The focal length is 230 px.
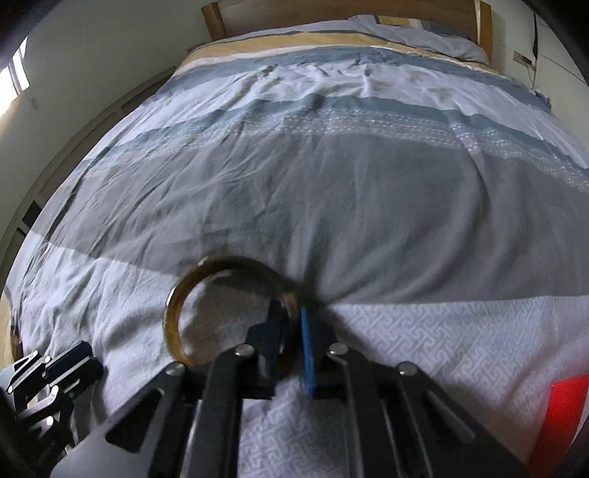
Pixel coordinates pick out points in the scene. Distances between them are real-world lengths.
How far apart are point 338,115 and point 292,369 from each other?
23.9cm

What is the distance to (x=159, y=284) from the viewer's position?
130 millimetres

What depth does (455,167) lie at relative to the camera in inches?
5.65

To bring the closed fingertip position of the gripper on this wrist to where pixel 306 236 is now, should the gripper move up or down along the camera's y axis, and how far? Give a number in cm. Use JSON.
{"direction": "up", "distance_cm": 4.3}

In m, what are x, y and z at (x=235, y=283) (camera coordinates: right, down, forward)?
(-0.031, 0.020, 0.121)

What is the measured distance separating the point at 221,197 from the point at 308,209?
69 mm

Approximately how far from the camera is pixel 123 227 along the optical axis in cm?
17.6

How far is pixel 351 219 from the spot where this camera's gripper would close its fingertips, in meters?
0.063

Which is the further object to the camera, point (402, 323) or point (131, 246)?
point (131, 246)

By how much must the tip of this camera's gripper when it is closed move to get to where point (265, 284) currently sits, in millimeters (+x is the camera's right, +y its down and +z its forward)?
(-15, -17, -11)

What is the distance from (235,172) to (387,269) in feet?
0.458

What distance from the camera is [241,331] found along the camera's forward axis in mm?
106

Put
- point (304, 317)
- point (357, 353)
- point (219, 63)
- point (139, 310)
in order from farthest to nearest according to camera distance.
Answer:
point (219, 63)
point (139, 310)
point (304, 317)
point (357, 353)

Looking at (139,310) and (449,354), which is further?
(139,310)

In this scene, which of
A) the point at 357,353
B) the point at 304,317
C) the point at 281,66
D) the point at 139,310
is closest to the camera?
the point at 357,353

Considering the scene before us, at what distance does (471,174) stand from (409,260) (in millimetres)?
112

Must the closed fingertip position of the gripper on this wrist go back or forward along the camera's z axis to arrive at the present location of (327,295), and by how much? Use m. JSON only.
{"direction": "back", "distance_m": 0.020}

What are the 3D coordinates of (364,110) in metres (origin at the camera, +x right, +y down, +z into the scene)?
(0.084, -0.158, 0.215)

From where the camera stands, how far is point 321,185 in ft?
0.497

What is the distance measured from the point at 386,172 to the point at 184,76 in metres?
1.042

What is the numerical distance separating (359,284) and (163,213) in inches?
6.45

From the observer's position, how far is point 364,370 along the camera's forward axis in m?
0.067

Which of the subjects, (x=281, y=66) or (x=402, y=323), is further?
(x=281, y=66)

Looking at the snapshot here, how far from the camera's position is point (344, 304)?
0.105m

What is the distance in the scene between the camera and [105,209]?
0.679 feet

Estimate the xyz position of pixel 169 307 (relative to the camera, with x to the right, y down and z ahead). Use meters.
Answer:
(-0.069, 0.034, 0.111)

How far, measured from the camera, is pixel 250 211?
14.8 cm
